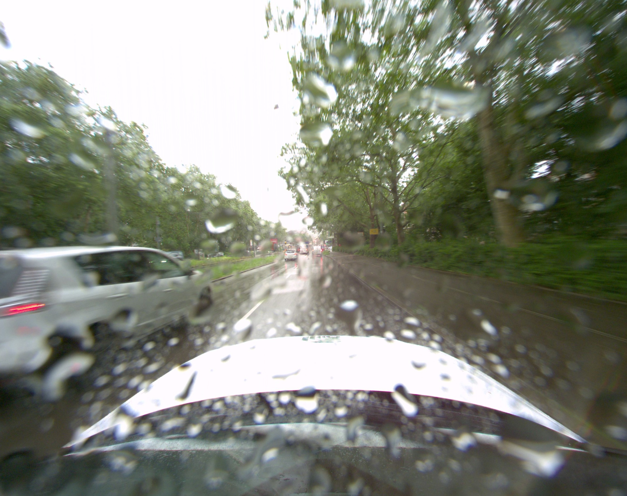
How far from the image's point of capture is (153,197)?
33022 mm

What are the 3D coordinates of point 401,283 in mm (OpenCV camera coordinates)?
(3107, 1355, 8720)

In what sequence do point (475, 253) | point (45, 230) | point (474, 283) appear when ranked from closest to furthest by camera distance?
point (474, 283) < point (475, 253) < point (45, 230)

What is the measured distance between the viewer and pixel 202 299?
5.28 metres

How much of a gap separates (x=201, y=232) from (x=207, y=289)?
217 ft

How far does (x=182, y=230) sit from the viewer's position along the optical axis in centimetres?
4881

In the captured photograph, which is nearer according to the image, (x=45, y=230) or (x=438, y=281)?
(x=438, y=281)

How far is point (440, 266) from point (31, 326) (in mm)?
13180

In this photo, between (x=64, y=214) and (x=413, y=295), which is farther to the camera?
(x=64, y=214)

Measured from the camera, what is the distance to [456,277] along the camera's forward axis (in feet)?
30.0

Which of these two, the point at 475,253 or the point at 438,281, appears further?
the point at 475,253

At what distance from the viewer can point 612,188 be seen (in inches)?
309

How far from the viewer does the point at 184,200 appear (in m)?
48.9

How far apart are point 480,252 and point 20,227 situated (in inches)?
1370

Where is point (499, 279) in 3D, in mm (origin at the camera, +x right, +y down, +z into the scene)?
(6178, 1091, 7978)

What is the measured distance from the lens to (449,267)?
11.4 metres

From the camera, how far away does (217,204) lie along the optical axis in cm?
5438

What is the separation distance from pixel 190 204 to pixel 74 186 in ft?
108

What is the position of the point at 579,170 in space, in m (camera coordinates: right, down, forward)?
(22.77, -6.56, 20.42)

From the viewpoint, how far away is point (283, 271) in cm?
3066

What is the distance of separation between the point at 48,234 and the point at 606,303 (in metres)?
39.6

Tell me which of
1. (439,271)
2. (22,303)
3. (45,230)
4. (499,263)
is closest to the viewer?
(22,303)

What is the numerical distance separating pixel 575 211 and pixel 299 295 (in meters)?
11.4
